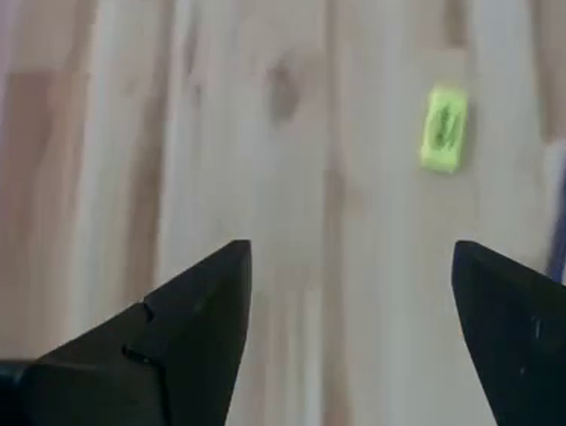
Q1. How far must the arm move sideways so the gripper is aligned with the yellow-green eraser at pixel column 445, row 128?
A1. 6.5 cm right.

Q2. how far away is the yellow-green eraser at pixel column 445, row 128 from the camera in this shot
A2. Around 28.7 cm.

